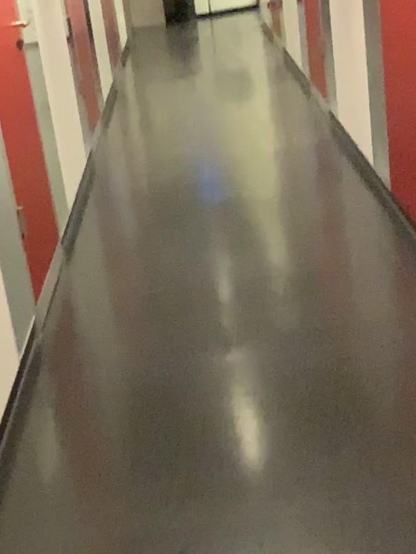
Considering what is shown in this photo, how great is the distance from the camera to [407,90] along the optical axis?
14.5 ft

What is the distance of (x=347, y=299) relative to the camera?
423 centimetres

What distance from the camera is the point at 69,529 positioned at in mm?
2843

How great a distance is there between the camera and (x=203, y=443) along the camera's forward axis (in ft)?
10.6

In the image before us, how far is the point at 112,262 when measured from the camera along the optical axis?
4.99 meters

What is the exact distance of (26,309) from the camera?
4328 mm

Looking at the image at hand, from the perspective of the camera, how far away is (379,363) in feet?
11.9

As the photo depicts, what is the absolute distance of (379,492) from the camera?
285 centimetres
